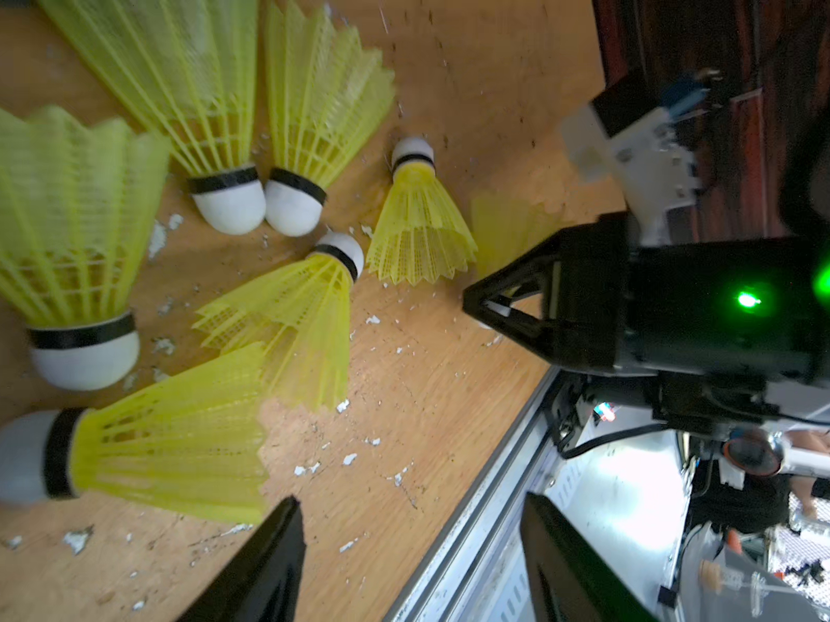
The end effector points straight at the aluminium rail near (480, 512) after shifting 6.2 centimeters to the right and 17.5 centimeters down.
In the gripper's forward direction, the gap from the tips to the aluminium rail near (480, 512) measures 12.2 centimeters.
